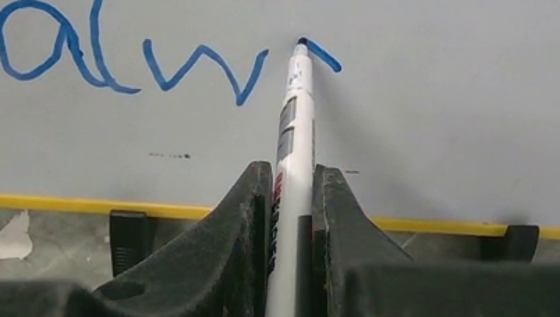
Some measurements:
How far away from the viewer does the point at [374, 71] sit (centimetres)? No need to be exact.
21cm
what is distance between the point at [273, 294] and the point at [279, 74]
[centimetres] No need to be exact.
11cm
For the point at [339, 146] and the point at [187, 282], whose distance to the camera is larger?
the point at [339, 146]
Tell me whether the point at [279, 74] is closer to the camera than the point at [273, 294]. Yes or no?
no
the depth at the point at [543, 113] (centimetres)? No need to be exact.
22cm
